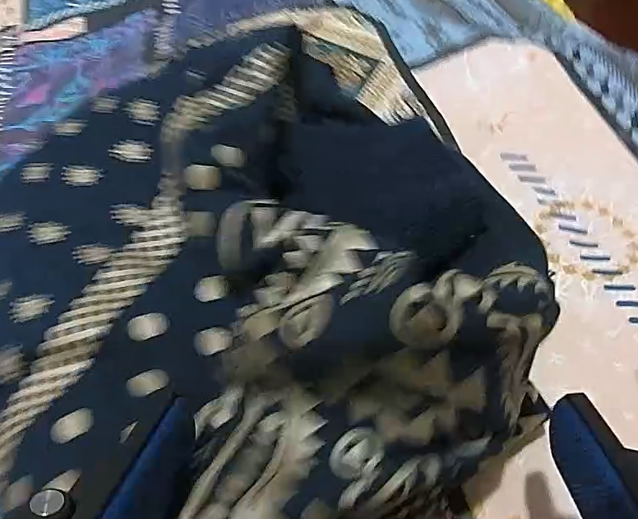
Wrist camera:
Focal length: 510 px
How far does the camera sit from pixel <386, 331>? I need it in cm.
11.5 centimetres.

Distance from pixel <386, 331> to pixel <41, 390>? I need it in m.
approx 0.100 metres

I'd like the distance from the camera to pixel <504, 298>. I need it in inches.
The camera is 4.8 inches from pixel <504, 298>.

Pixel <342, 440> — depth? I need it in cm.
Its depth is about 12.0 centimetres.

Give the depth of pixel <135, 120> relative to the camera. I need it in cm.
The depth is 18.1 centimetres.

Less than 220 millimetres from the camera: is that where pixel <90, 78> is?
no

